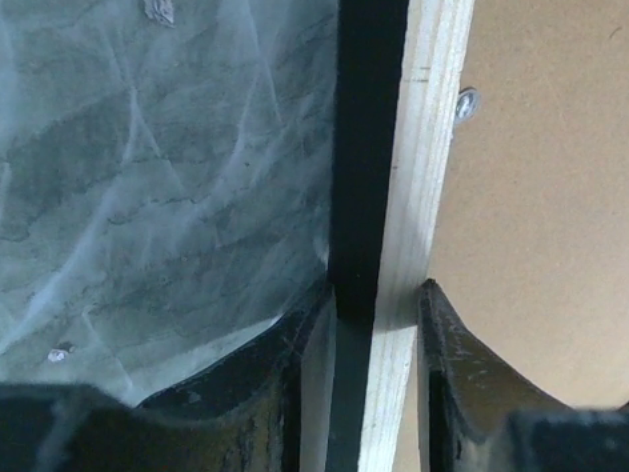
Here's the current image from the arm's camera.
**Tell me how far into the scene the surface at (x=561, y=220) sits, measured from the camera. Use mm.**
I'd estimate 186 millimetres.

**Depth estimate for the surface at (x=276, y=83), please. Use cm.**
11.0 centimetres from the camera.

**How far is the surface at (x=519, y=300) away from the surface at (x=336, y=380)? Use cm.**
I'd say 8.1 centimetres.

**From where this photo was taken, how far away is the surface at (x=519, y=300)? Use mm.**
That's 204 millimetres.

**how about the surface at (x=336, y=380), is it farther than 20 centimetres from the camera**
No

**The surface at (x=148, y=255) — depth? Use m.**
0.118 metres from the camera.

